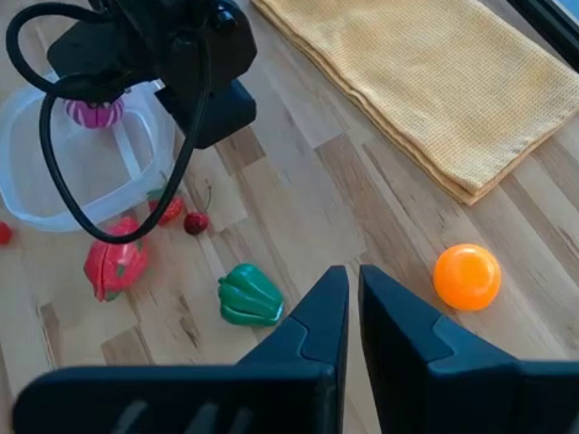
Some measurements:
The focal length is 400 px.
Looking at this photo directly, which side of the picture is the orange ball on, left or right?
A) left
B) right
B) right
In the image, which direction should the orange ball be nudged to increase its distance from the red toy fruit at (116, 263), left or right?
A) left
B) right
B) right
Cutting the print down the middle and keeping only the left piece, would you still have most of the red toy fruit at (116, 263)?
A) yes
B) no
A) yes
